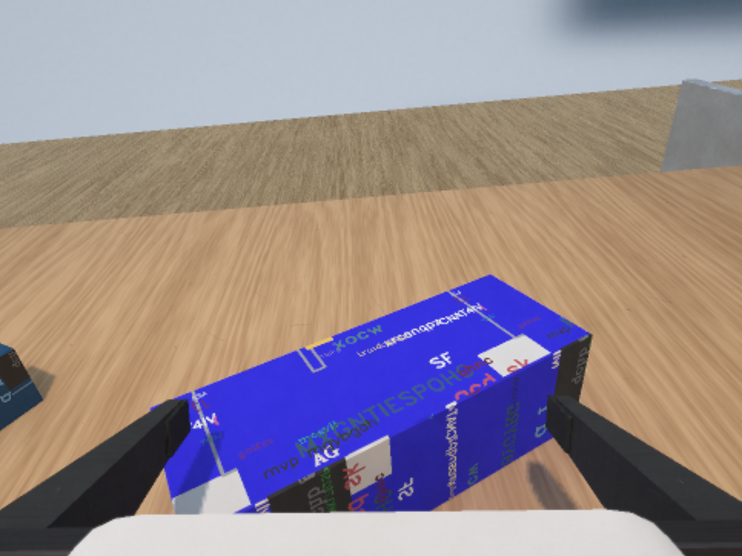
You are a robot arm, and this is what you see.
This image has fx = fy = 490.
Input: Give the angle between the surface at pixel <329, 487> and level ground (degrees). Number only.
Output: 90
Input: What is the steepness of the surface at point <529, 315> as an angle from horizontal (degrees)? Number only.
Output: 0
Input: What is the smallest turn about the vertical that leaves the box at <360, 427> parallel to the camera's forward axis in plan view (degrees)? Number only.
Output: 63
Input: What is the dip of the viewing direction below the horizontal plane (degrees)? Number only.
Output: 30
